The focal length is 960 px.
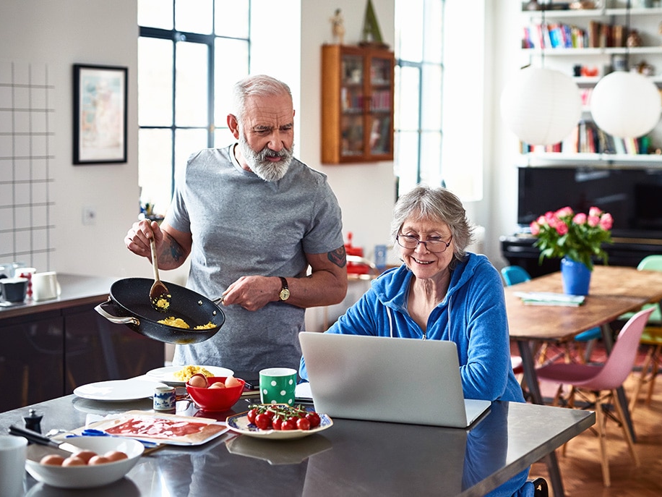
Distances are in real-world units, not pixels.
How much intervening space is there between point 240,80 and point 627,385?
4371mm

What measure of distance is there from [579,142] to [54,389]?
18.2 feet

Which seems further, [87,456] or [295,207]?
[295,207]

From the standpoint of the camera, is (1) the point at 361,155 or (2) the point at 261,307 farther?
(1) the point at 361,155

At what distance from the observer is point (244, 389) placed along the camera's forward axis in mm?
2426

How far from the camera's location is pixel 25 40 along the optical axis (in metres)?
4.26

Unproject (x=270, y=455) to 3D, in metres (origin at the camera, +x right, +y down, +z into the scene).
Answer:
(-0.12, 0.41, 1.91)

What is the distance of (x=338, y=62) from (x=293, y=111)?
12.2 ft

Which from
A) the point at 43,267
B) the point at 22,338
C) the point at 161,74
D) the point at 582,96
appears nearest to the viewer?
the point at 22,338

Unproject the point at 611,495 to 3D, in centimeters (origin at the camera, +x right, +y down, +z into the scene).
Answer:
(123, 108, 421)

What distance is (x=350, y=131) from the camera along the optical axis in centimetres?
658

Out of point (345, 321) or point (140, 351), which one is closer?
point (345, 321)

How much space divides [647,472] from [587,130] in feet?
13.3

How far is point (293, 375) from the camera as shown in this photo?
225 cm

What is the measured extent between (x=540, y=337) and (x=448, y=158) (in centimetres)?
494

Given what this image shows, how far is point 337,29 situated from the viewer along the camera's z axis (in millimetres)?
6457

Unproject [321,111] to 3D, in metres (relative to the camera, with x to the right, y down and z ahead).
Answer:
(-0.06, -0.92, 6.45)

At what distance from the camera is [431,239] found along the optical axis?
8.31ft

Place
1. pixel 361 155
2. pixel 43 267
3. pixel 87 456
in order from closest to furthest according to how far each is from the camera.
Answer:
1. pixel 87 456
2. pixel 43 267
3. pixel 361 155

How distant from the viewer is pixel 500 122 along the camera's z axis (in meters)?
8.74

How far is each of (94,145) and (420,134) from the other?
4191 mm

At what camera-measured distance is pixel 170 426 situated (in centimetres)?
207

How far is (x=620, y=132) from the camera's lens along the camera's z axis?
568 centimetres
